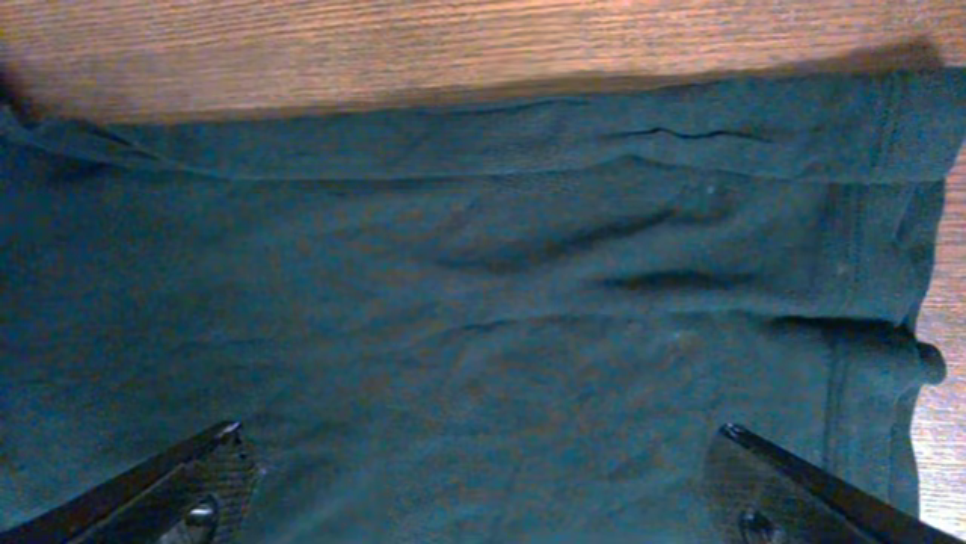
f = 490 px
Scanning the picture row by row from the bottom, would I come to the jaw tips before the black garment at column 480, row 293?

yes

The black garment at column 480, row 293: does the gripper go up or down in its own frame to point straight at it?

down

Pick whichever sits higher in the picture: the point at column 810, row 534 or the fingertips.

the fingertips

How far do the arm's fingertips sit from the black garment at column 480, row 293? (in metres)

0.110 meters

